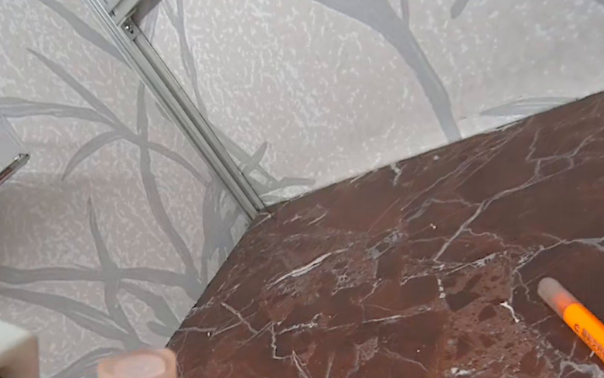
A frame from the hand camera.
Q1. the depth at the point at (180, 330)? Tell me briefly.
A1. Somewhere near 76.5 centimeters.

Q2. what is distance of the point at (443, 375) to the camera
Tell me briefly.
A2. 41.7 centimeters.

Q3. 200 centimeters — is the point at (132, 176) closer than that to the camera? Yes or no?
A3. Yes

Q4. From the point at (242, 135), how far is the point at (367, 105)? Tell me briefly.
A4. I'd say 24.1 centimeters.

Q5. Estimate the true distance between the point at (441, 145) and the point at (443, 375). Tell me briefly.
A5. It's about 41.3 centimeters.

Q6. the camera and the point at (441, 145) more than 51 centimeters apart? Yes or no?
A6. Yes

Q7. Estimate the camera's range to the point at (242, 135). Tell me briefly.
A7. Estimated at 93.7 centimeters.

